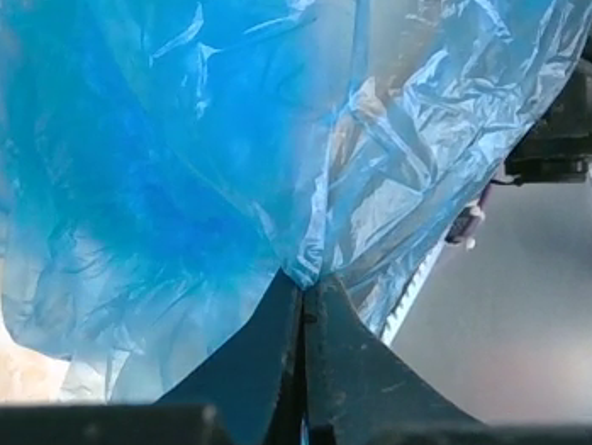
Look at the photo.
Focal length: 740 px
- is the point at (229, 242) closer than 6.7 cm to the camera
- no
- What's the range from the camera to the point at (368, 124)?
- 14.7 cm
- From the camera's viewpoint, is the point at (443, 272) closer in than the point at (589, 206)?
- yes
